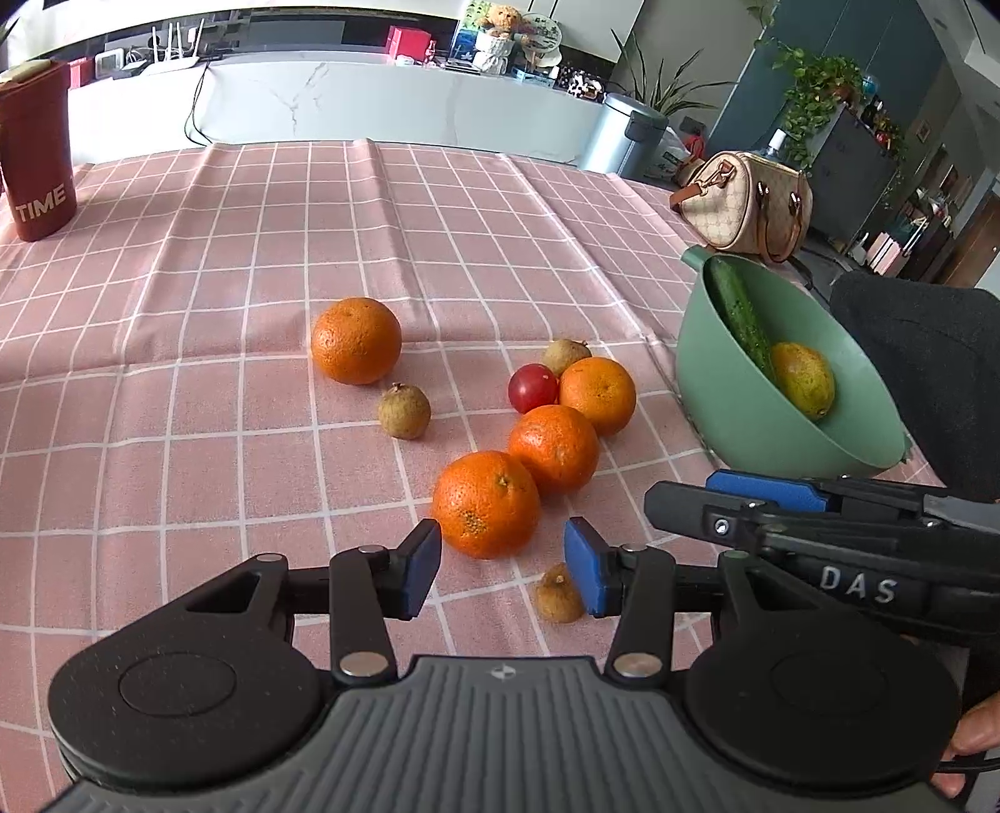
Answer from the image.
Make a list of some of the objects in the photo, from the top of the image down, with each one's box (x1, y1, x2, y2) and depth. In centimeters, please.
- teddy bear: [478, 4, 521, 39]; 125.8 cm
- green potted plant: [612, 29, 734, 118]; 164.4 cm
- metal trash can: [579, 93, 668, 179]; 134.2 cm
- beige handbag: [670, 152, 812, 263]; 46.3 cm
- green bowl: [676, 247, 907, 478]; 23.1 cm
- green cucumber: [706, 257, 776, 384]; 27.1 cm
- orange fruit: [311, 298, 402, 385]; 21.1 cm
- small brown fruit: [541, 339, 592, 377]; 26.5 cm
- yellow green fruit: [771, 343, 836, 421]; 29.1 cm
- orange fruit: [559, 357, 636, 437]; 23.8 cm
- red cherry tomato: [508, 363, 559, 414]; 24.1 cm
- small brown fruit: [378, 383, 431, 440]; 20.8 cm
- orange fruit: [508, 405, 599, 493]; 20.1 cm
- orange fruit: [431, 451, 541, 559]; 17.7 cm
- small brown fruit: [535, 563, 585, 624]; 17.5 cm

